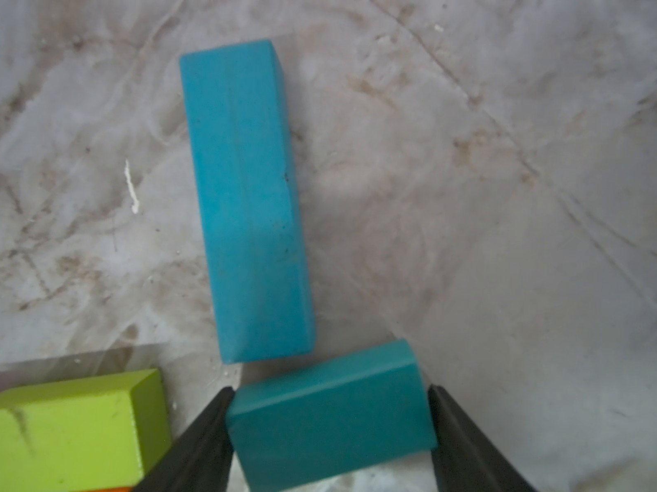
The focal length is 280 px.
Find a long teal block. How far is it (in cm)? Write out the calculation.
Pixel: (337, 417)
Endpoints: (233, 445), (424, 391)
Apparent size = sqrt((424 - 233)^2 + (445 - 391)^2) = 198 px
Actual size ≈ 5.9 cm
Depth = focal length * actual size / apparent size = 280 * 5.9 / 198 = 8.3 cm
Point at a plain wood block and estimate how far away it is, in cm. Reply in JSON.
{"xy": [80, 434], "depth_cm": 8.8}
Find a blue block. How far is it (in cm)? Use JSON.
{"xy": [233, 87], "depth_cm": 8.2}
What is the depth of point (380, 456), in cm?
8.3
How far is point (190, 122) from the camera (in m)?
0.08
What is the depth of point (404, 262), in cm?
9.6
